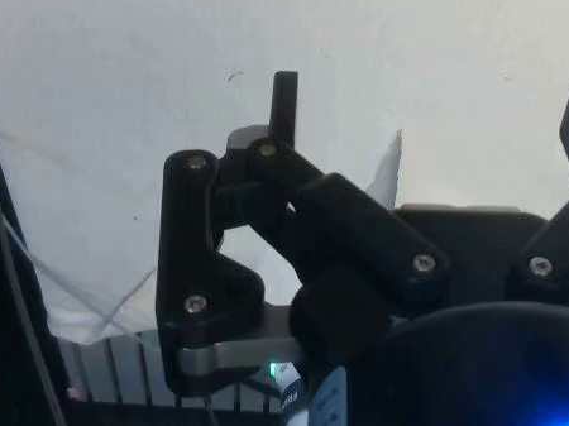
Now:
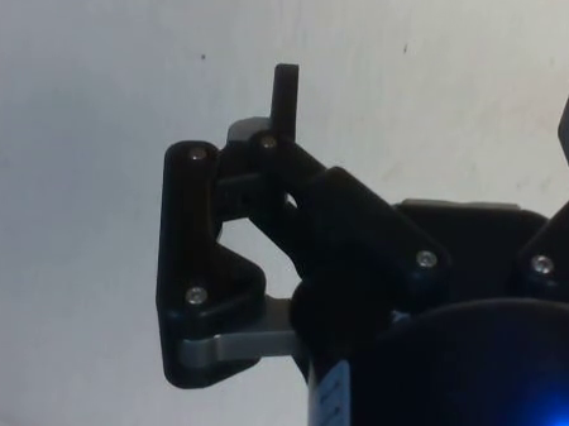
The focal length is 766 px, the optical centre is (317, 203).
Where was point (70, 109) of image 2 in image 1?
out of view
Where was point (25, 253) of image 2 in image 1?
[41, 10]
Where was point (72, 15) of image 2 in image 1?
out of view
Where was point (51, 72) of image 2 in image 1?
out of view
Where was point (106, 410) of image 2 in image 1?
[139, 154]
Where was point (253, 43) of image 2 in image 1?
out of view
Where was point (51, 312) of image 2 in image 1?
[74, 65]
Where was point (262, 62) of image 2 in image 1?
out of view
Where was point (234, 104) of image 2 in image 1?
out of view
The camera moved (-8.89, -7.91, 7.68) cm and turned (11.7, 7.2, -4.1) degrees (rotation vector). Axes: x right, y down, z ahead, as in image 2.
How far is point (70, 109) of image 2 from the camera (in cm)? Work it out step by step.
Same point in image 1: out of view, so can't triangulate
Estimated depth ~ 46.0 cm
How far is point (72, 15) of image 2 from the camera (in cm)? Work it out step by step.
Same point in image 1: out of view, so can't triangulate
Estimated depth ~ 42.9 cm
